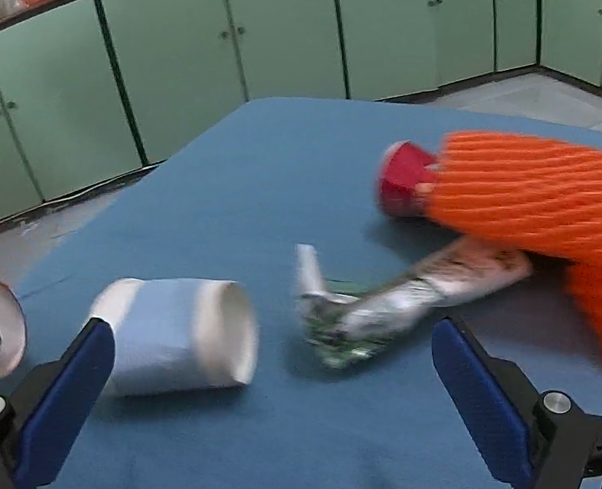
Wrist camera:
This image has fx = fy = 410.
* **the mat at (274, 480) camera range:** 15.3 centimetres
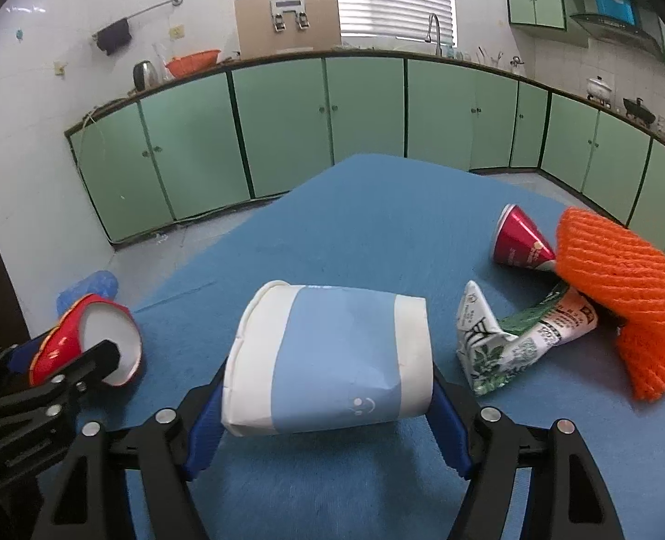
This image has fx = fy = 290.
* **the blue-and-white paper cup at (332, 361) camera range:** 9.3 centimetres
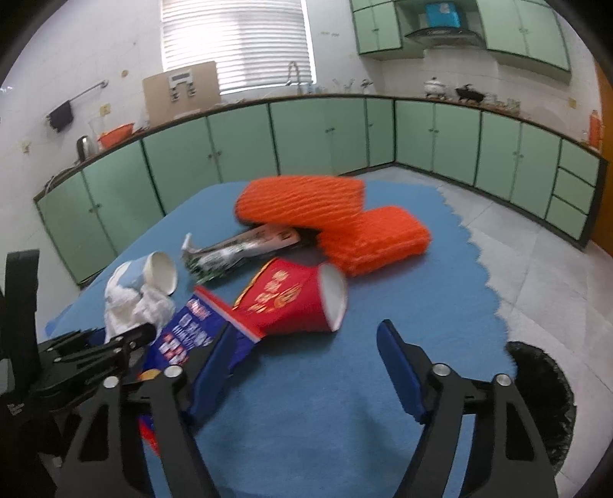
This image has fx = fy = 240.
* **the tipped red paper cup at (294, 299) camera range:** 15.8 centimetres
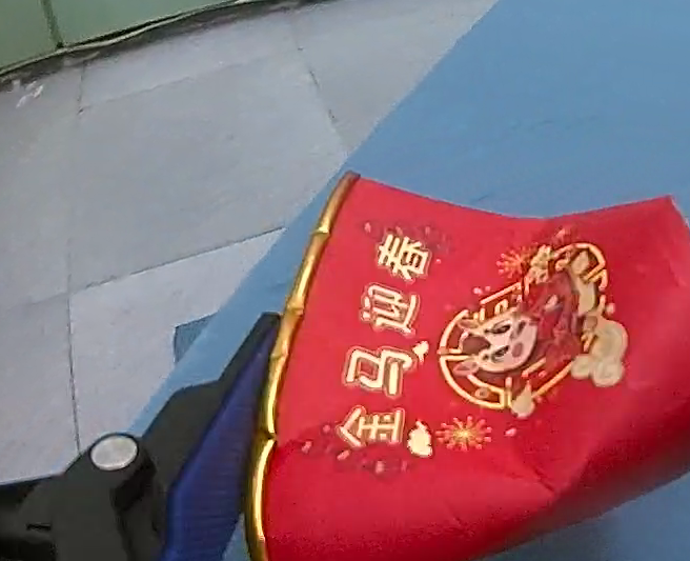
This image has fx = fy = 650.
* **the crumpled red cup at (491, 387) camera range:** 9.9 centimetres
